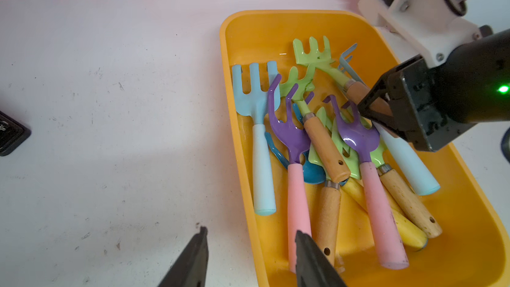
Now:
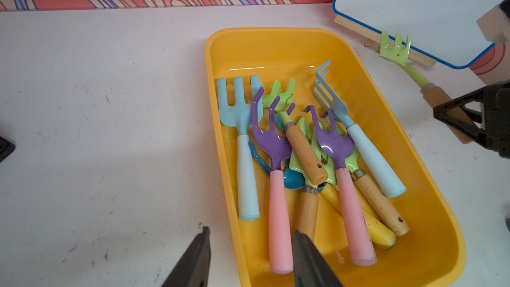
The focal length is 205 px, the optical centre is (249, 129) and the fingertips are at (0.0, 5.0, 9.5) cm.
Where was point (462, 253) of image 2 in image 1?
out of view
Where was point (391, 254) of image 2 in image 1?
[423, 257]
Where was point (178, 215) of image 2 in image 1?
[191, 207]
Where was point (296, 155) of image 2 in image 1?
[315, 148]
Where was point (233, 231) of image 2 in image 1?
[249, 225]
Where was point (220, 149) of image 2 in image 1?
[236, 138]
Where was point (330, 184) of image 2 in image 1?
[354, 178]
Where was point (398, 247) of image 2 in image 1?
[430, 250]
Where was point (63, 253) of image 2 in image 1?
[76, 240]
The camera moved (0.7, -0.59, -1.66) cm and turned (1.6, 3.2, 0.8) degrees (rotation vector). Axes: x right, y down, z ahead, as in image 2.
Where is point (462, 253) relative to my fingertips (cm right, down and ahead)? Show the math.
In image 1: out of view, so can't triangulate
Depth by eye ~ 20.7 cm
Right of the camera ~ 21.7 cm
Down from the camera ~ 11.8 cm
Offset = (right, down, depth) - fingertips = (21.7, 11.8, 20.7) - (0.0, 5.0, 9.5) = (21.7, 6.8, 11.2) cm
If I closed now, would that point be between the fingertips? no
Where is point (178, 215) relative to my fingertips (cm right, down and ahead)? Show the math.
In image 1: (191, 207)
Lens distortion: small
Corrected for the turn = (191, 207) rotated by (-1.6, -3.2, -0.8) degrees = (179, 216)
Disparity in x = 179 - 178 = 1 px, too small to triangulate
Depth by eye ~ 24.5 cm
Right of the camera ~ -8.6 cm
Down from the camera ~ 9.7 cm
Offset = (right, down, depth) - fingertips = (-8.6, 9.7, 24.5) - (0.0, 5.0, 9.5) = (-8.6, 4.7, 15.0) cm
If I closed now, would that point be between the fingertips? no
